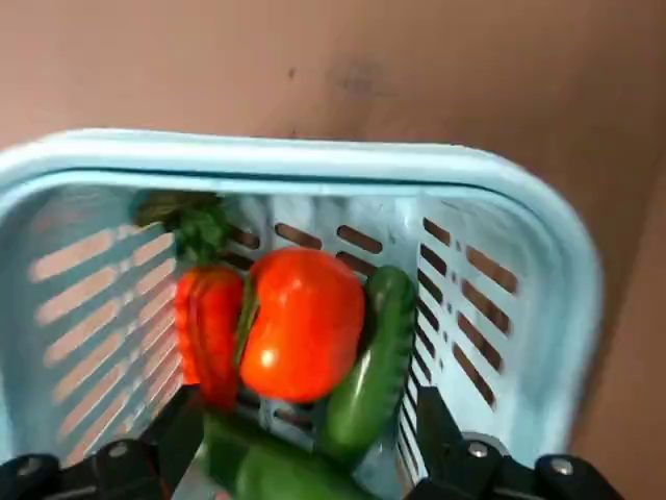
Operator: What is the distance between the camera and the spot at pixel 69,205? No need to be exact. Spell it out.
Robot: One hundred thirty-eight millimetres
Operator: Find out if the spot at pixel 647,54 is farther than 100 millimetres from the camera
Robot: Yes
Operator: For this image, determine the depth of the light-blue shopping basket near 311,157. No need to be exact. Spell it out.
Robot: One hundred seven millimetres
Operator: What's the spatial distance between the light-blue shopping basket near 311,157 and the tomato near 301,323? No need to be exact. Spell it out.
Robot: One hundred twelve millimetres
